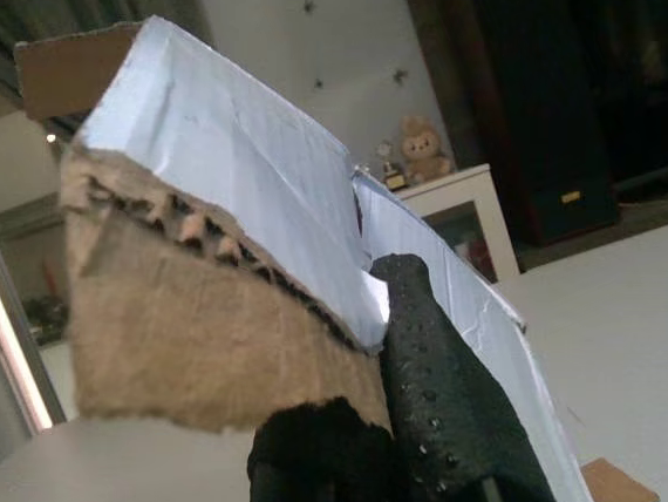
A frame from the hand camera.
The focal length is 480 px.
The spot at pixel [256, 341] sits 67 millimeters from the camera.
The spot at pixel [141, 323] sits 61 millimeters from the camera.
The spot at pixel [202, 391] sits 61 millimeters from the camera.
